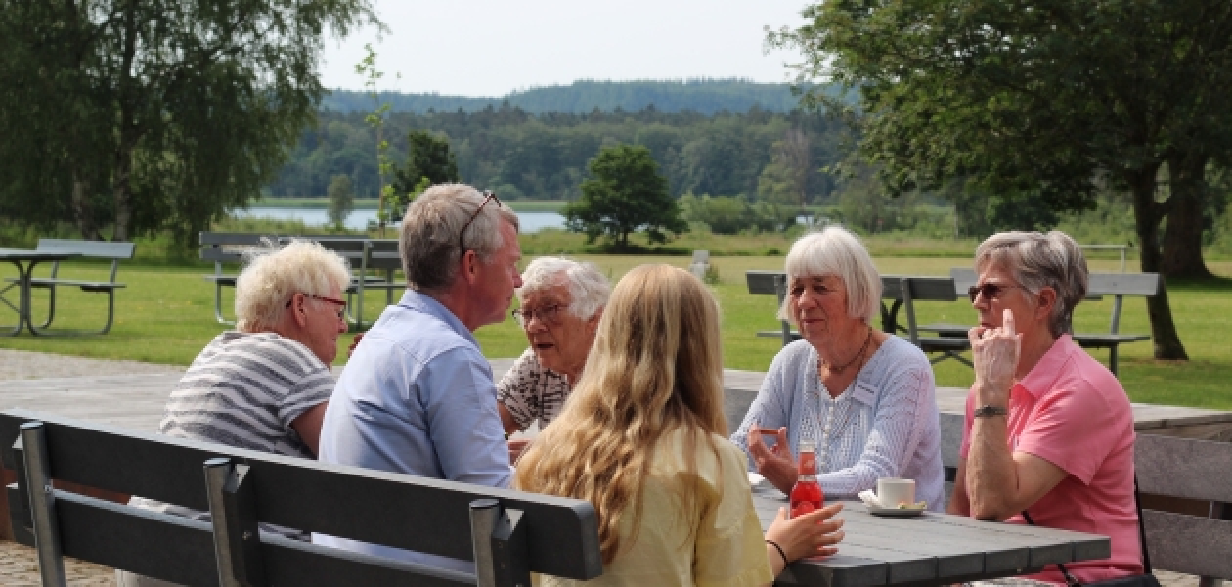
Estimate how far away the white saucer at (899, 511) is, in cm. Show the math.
Opposite edges: (868, 512), (925, 509)
Real size: about 13.7 cm
Apparent size = sqrt((925 - 868)^2 + (512 - 509)^2) = 57 px
Focal length: about 1740 px
Distance = focal length * real size / apparent size = 1740 * 13.7 / 57 = 418.2 cm
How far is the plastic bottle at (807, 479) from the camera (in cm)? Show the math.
Opposite edges: (806, 441), (806, 513)
Real size: about 16.2 cm
Apparent size = 513 - 441 = 72 px
Distance = focal length * real size / apparent size = 1740 * 16.2 / 72 = 391.5 cm
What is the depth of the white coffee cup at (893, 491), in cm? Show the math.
Opposite edges: (876, 492), (915, 492)
Real size: about 9.6 cm
Apparent size = 915 - 876 = 39 px
Distance = focal length * real size / apparent size = 1740 * 9.6 / 39 = 428.3 cm
